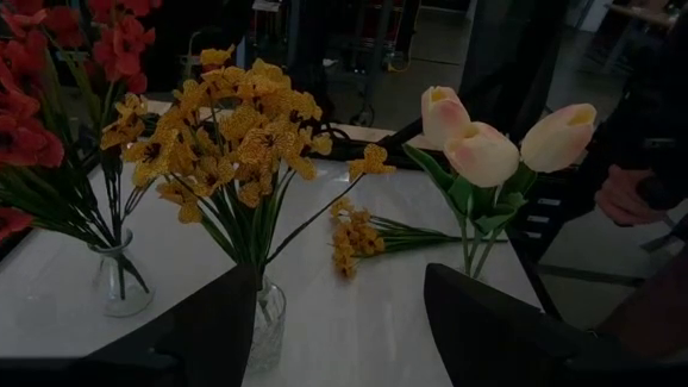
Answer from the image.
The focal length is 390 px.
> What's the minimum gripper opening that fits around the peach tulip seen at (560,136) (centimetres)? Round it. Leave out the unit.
3
